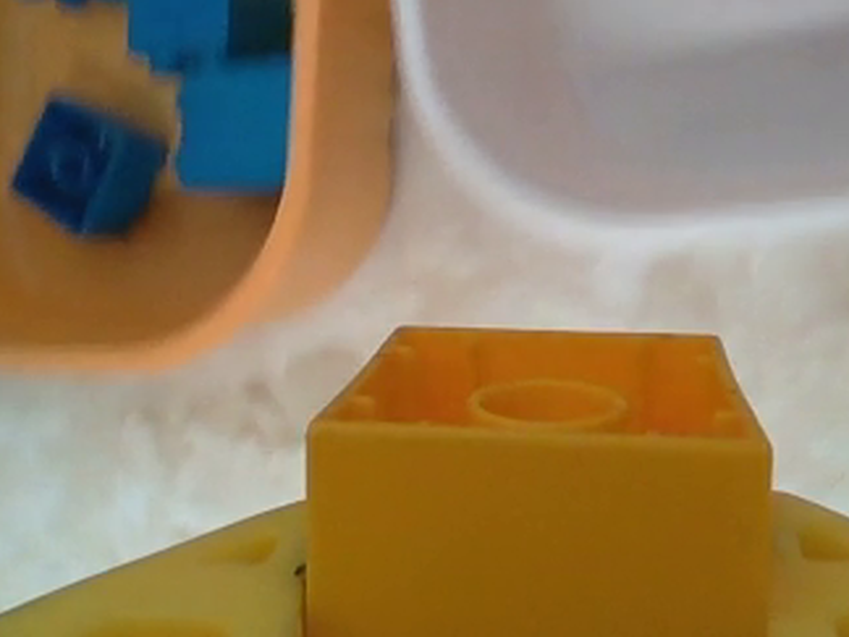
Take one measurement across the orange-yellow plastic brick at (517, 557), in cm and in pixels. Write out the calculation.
True span ≈ 2.9 cm
Edge pixels: (310, 557), (771, 557)
Span in the image = 771 - 310 = 461 px
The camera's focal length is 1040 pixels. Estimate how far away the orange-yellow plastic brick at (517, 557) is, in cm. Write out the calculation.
Depth = focal length × true span / span in the image = 1040 × 2.9 / 461 = 6.5 cm
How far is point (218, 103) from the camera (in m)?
0.26
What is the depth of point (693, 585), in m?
0.06
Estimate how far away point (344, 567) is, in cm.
6.4
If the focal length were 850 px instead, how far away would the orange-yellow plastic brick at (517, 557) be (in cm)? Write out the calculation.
Depth = focal length × true span / span in the image = 850 × 2.9 / 461 = 5.3 cm
